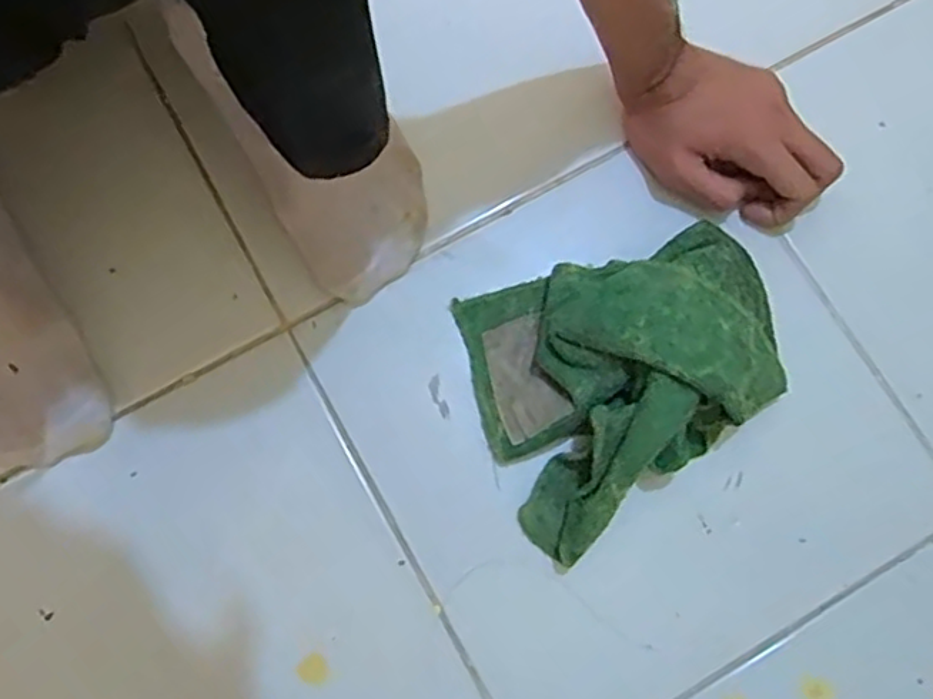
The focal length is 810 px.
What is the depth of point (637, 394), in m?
0.431
